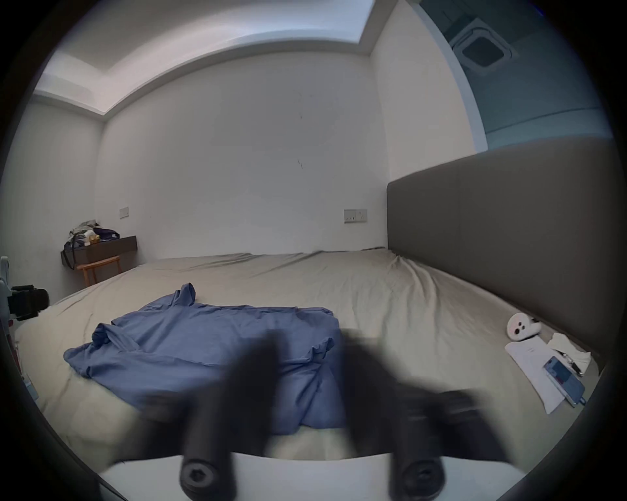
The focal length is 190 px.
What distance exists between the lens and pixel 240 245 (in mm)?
1334

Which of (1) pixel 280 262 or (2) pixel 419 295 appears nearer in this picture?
(2) pixel 419 295

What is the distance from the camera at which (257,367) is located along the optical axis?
0.29 m

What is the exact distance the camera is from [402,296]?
1.837 feet

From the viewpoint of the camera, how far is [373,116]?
1199mm

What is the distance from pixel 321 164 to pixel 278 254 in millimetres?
734

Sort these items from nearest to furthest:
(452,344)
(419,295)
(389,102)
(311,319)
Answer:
1. (452,344)
2. (311,319)
3. (419,295)
4. (389,102)

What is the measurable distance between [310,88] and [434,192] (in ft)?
4.16

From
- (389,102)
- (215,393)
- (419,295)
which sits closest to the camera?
(215,393)

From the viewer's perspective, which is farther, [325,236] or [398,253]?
[325,236]

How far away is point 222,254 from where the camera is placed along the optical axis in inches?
52.67

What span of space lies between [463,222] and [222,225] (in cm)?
148.1

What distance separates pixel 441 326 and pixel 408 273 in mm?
442

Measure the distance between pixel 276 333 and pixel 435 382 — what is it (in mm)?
351

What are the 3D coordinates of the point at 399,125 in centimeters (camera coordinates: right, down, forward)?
(59.5, -87.4, 100.9)

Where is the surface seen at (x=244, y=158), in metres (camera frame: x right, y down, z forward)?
(-0.518, -0.693, 1.213)

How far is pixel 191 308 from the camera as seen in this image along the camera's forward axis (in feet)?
1.62

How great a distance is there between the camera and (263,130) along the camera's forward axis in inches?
46.49

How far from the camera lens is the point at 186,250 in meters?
1.31

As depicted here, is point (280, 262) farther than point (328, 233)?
No

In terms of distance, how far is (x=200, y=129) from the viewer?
1126mm

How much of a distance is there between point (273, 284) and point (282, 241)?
0.65 metres

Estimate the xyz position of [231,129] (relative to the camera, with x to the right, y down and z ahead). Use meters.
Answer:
(-0.647, -0.949, 1.157)
